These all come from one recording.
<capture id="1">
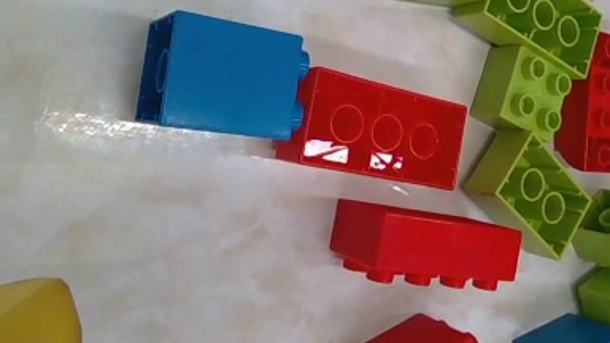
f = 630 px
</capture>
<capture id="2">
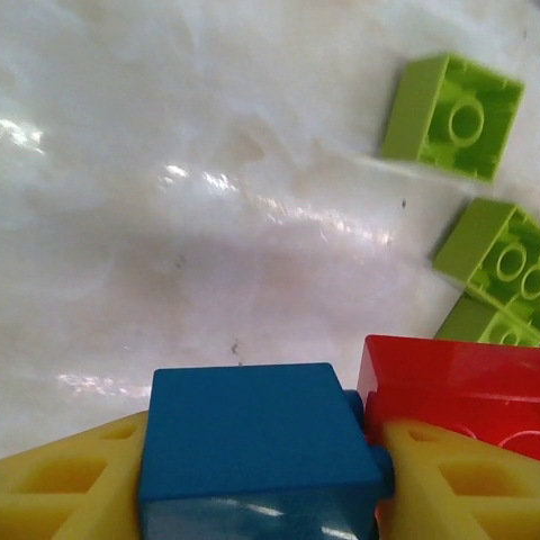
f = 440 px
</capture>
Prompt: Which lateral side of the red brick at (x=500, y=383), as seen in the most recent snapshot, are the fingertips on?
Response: Left

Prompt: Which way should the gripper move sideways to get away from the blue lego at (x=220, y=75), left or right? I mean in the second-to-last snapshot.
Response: Right

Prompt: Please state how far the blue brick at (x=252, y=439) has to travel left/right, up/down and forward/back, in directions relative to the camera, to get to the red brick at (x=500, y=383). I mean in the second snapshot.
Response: 4.6 cm to the right / 0.7 cm up / 0.9 cm forward

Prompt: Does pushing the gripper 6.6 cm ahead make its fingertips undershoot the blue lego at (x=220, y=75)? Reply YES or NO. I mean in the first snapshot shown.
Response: YES

